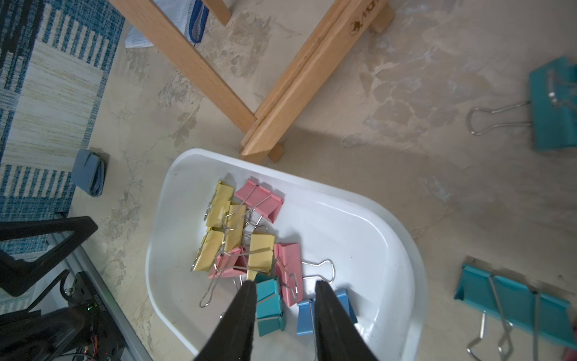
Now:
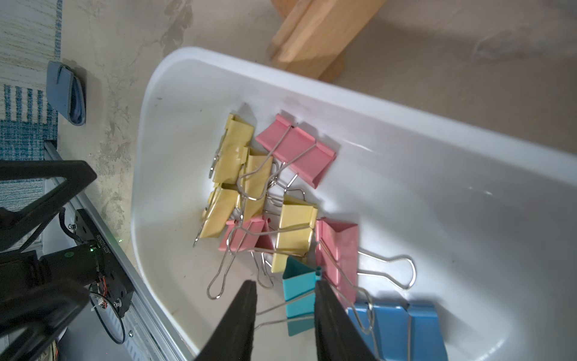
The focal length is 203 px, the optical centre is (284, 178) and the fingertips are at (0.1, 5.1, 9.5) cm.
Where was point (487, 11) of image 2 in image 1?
[343, 125]
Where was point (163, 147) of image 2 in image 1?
[174, 204]
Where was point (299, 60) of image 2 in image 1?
[251, 153]
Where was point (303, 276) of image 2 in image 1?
[268, 281]
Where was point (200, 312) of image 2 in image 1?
[194, 324]
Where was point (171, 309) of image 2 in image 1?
[172, 320]
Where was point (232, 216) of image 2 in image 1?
[218, 253]
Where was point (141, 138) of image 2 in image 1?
[161, 198]
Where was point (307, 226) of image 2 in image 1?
[269, 249]
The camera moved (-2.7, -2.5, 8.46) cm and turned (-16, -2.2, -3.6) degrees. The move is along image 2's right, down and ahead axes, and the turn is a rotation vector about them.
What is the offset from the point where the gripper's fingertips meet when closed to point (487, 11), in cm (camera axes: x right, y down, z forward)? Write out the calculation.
In image 1: (343, 125)
Lens distortion: small
Without the rotation = (343, 125) rotated by (16, 2.2, 3.6) degrees = (365, 61)
Parallax in x = 365 - 487 = -122 px
Pixels from centre = 365 - 284 = 81 px
Depth = (focal length × move right - pixels from centre × move ahead) / parallax = (203 × (-2.7) - 81 × 8.46) / (-122) = (-548.1 - 685.26) / (-122) = -1233.36 / (-122) = 10.1 cm
Right of the camera ≈ 10.2 cm
Down from the camera ≈ -7.8 cm
Offset = (right, down, depth) - fingertips = (10.2, -7.8, 10.1) - (0.1, 5.1, 9.5) = (10.1, -12.9, 0.6) cm
Between the fingers? no
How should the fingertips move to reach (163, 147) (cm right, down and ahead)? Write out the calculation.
In image 1: (174, 204)
Lens distortion: small
Without the rotation = (174, 204) rotated by (16, 2.2, 3.6) degrees = (183, 140)
Parallax in x = 183 - 163 = 20 px
Pixels from centre = 183 - 284 = -101 px
Depth = (focal length × move right - pixels from centre × move ahead) / parallax = (203 × (-2.7) - (-101) × 8.46) / 20 = (-548.1 - (-854.46)) / 20 = 306.36 / 20 = 15.3 cm
Right of the camera ≈ -9.2 cm
Down from the camera ≈ -2.2 cm
Offset = (right, down, depth) - fingertips = (-9.2, -2.2, 15.3) - (0.1, 5.1, 9.5) = (-9.3, -7.3, 5.8) cm
Between the fingers? no
